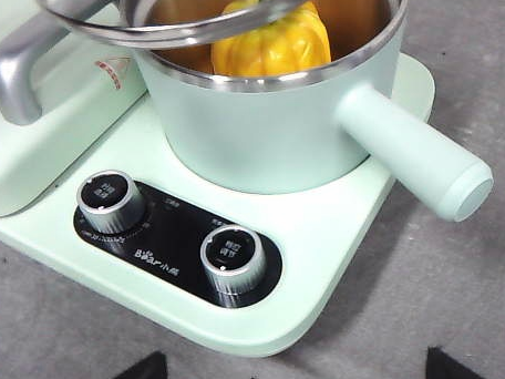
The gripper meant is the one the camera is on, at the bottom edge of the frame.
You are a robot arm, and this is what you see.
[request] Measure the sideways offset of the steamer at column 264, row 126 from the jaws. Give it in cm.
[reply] left 1.6 centimetres
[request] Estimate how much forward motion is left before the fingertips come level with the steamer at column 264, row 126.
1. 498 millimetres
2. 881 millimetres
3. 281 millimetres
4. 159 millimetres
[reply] 4. 159 millimetres
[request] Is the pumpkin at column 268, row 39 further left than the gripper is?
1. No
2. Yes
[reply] 2. Yes
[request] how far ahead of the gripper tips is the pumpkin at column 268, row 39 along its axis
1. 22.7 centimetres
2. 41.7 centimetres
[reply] 1. 22.7 centimetres
